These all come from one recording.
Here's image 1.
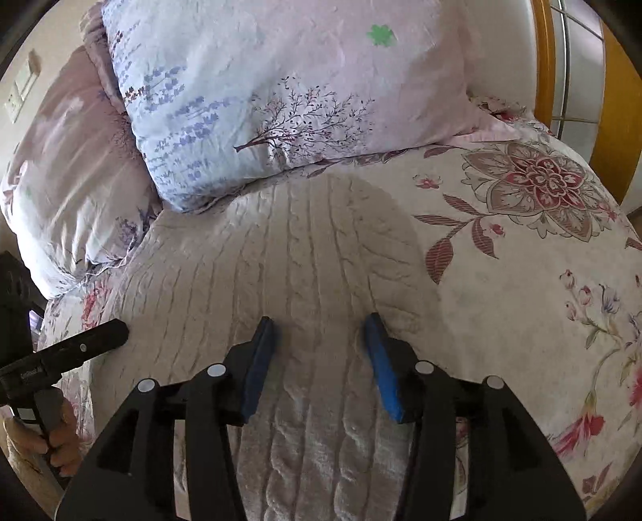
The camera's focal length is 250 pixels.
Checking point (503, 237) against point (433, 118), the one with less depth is point (503, 237).
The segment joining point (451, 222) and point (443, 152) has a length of 4.3 inches.
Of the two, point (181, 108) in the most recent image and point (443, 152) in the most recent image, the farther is point (443, 152) in the most recent image.
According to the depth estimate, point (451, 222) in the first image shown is 6.9 inches from the camera.
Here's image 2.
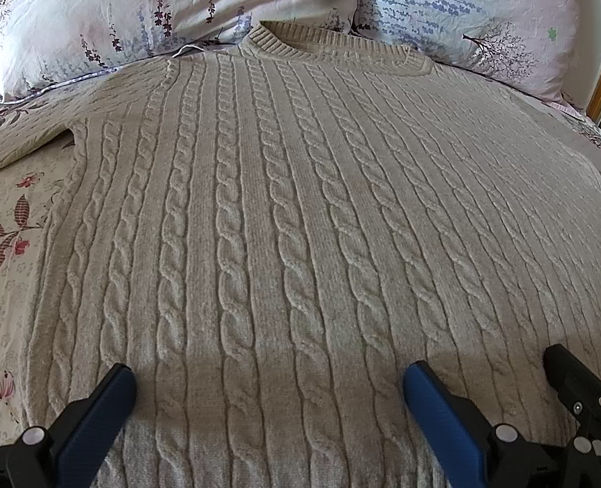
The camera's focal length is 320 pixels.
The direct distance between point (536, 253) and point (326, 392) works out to 6.0 inches.
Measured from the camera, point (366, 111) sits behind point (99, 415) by 6.7 inches.
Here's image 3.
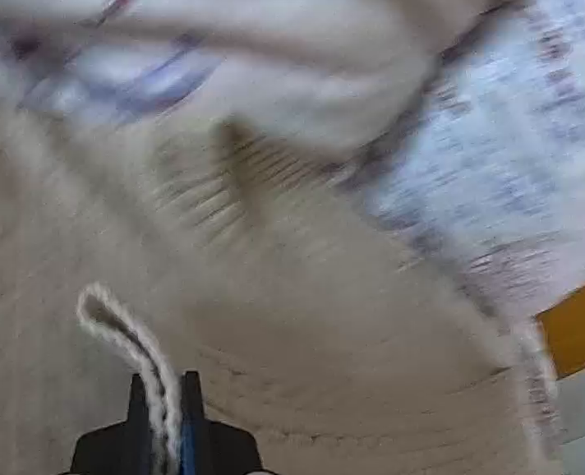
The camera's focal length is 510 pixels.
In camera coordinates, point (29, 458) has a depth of 4.2 inches.
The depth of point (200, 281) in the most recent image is 7.5 inches.
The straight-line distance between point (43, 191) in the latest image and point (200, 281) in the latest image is 2.7 inches.
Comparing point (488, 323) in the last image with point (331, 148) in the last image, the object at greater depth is point (488, 323) in the last image.
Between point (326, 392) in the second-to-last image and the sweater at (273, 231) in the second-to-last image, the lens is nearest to point (326, 392) in the second-to-last image.
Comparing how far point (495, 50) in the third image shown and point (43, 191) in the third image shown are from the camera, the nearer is point (43, 191) in the third image shown.
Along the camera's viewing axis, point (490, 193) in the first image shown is 7.1 inches out.
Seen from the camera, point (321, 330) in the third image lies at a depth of 9.5 inches.
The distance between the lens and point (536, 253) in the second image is 6.1 inches.
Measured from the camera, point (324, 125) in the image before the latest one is 8.5 inches away.
